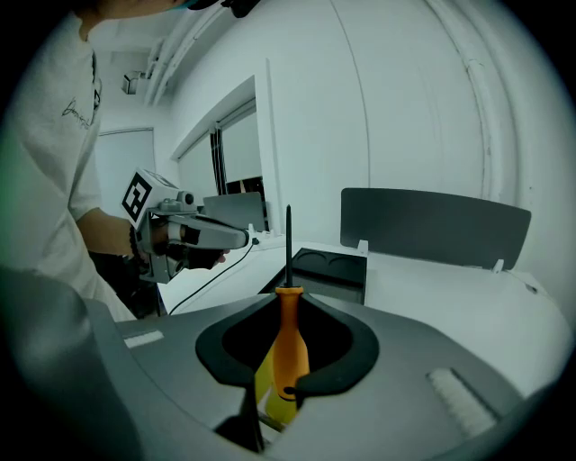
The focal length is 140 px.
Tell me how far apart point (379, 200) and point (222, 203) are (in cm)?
101.9

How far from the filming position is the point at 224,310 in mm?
72

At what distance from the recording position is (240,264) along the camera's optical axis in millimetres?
524

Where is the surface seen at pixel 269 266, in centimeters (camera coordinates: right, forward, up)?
(-7.6, 50.1, -14.5)

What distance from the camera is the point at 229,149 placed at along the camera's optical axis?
1.16 m

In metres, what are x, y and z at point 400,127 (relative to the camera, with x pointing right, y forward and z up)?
(0.428, 0.365, 0.389)

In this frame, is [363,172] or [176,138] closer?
[363,172]

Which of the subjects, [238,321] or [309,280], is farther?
[309,280]

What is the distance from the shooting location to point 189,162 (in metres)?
1.65

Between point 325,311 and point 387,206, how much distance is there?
0.47 meters

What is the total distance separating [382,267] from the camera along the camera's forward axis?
15.74 inches

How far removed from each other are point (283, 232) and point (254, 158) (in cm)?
67.9

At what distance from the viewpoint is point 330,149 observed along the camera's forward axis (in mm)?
544

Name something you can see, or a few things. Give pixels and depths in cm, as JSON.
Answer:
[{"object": "screwdriver", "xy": [286, 347], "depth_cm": 10.2}]

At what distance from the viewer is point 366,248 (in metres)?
0.48

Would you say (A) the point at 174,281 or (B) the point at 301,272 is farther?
(A) the point at 174,281

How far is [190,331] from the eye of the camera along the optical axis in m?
0.04

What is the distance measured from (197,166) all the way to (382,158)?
2001 millimetres
